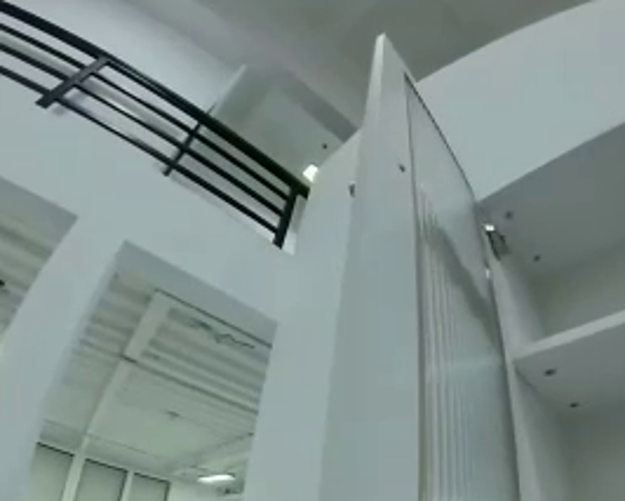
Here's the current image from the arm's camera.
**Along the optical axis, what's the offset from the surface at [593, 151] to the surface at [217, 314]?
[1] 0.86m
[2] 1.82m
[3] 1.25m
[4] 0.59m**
3

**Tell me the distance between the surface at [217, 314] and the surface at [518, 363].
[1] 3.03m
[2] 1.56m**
2

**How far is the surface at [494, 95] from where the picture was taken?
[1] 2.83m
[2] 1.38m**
2

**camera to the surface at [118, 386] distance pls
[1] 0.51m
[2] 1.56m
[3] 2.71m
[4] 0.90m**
3

